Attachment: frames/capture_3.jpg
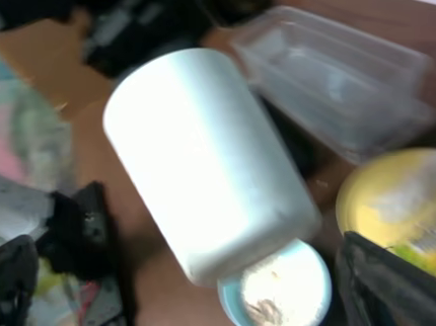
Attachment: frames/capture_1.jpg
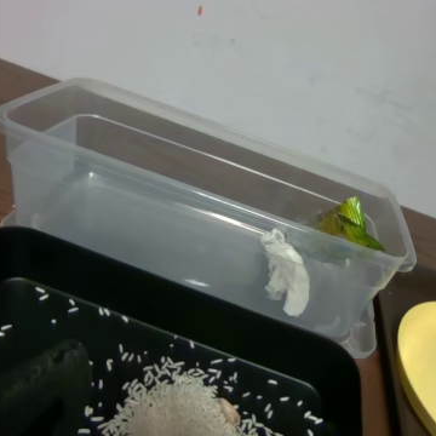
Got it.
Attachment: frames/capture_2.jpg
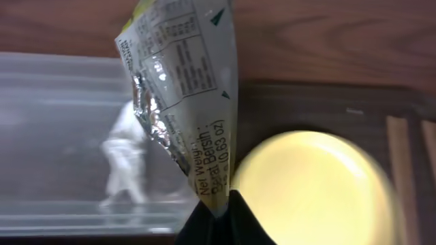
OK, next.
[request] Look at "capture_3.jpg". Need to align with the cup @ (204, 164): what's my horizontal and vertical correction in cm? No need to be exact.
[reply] Adjust 1 cm right and 1 cm up.
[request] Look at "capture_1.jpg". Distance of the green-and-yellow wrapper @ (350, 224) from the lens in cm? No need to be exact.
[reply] Roughly 27 cm from the viewpoint.
